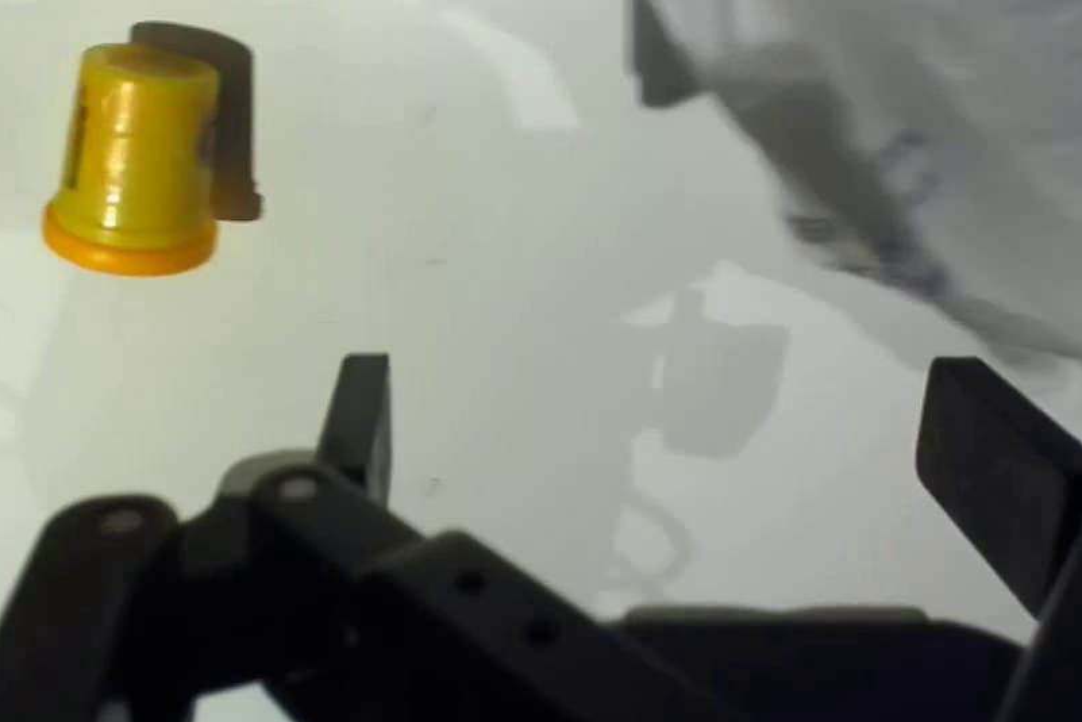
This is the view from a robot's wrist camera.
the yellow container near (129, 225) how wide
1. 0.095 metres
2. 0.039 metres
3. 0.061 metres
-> 2.
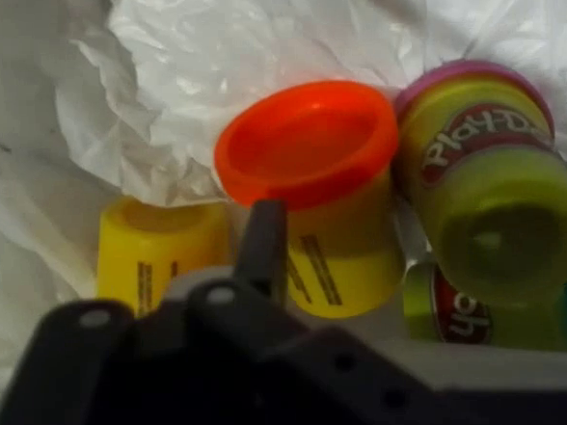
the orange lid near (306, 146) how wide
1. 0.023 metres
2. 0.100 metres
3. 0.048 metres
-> 3.
